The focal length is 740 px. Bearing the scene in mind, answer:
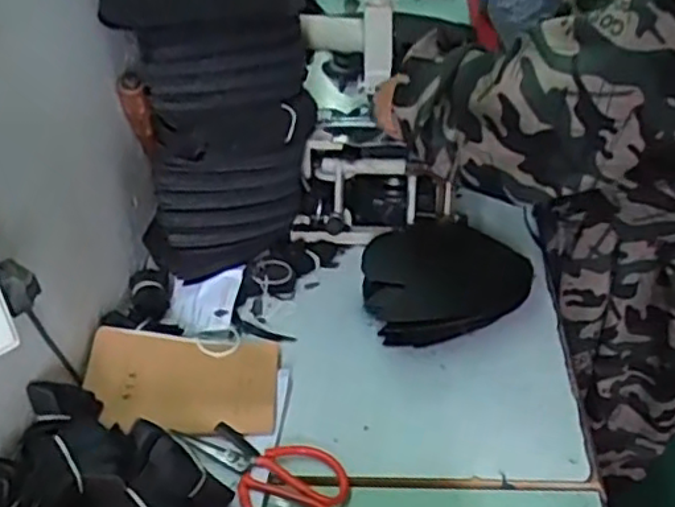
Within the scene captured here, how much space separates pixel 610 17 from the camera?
62.5cm

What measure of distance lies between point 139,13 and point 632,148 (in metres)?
0.513

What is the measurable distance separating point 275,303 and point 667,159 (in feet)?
1.548

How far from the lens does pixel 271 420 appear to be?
2.440ft

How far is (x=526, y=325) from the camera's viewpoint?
84.8 centimetres

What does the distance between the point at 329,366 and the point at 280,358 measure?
0.058 metres

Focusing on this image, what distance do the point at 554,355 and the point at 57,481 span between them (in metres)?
0.524

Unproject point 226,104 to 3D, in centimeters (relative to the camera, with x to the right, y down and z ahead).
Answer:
(-12.2, -16.1, 85.7)

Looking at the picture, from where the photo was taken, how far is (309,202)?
1.007m

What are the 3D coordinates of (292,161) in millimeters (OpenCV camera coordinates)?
(-53, -107, 918)

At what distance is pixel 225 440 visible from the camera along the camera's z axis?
72.8 cm

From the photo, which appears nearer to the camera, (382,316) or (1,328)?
(1,328)

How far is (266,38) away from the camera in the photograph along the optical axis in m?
0.847

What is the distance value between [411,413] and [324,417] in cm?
9.2

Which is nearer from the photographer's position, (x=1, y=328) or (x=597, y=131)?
(x=1, y=328)

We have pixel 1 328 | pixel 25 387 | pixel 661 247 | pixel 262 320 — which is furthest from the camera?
pixel 262 320

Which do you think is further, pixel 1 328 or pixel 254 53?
pixel 254 53

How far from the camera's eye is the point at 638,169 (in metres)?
0.753

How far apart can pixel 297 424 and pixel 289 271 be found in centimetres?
24.9

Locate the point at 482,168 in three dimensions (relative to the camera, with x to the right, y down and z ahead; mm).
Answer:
(150, -85, 768)

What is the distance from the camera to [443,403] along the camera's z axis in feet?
2.535

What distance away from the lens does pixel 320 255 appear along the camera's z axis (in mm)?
993

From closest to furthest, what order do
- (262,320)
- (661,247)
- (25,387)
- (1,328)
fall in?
(1,328), (25,387), (661,247), (262,320)
